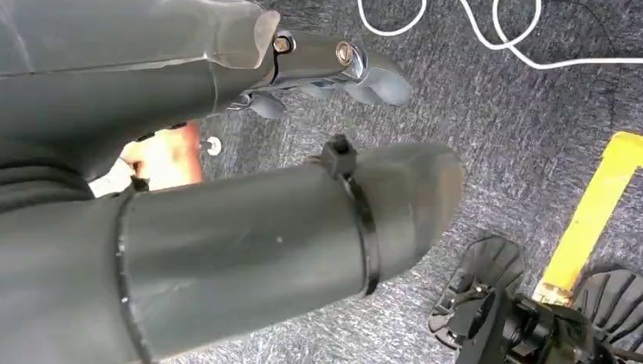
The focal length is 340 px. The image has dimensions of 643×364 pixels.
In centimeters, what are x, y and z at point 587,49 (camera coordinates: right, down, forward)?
(43.1, -21.5, 53.6)

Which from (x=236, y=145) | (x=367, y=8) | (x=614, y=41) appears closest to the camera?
(x=614, y=41)

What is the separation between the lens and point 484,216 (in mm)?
629

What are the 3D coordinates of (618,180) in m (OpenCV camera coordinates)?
(0.479, -0.002, 0.532)

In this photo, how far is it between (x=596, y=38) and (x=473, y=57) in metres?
0.18

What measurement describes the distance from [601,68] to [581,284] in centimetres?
35.9

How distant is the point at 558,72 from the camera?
1.828 ft

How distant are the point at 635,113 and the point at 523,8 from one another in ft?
0.80

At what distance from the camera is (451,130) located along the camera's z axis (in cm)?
64.0

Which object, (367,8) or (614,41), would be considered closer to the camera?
(614,41)

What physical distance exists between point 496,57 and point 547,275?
40.0cm

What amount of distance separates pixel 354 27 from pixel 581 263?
61.3 centimetres

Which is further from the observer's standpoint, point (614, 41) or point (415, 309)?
point (415, 309)

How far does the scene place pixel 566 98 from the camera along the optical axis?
55.5 centimetres

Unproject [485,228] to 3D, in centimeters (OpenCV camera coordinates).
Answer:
(30.9, 8.8, 63.0)

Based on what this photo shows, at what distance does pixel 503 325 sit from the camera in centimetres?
25.4

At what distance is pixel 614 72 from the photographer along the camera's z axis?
0.53 meters

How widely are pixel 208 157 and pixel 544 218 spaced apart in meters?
0.79

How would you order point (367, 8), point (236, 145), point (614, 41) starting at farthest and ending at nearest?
point (236, 145) > point (367, 8) > point (614, 41)

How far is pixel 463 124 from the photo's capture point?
0.63 m

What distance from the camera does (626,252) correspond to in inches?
21.17

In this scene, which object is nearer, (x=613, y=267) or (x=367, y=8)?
(x=613, y=267)

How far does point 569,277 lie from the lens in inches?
22.81
